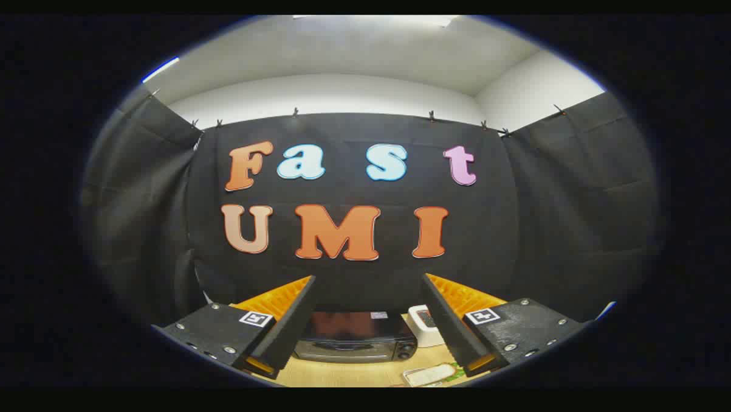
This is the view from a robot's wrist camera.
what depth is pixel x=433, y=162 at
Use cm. 91.6 cm.
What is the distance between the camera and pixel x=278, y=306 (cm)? 9.6 cm.
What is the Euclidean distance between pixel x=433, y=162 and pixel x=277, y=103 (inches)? 60.8 in.
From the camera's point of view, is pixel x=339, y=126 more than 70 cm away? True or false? True.
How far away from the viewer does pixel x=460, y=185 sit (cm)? 91.0 cm.
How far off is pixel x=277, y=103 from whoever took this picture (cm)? 149.1 cm.
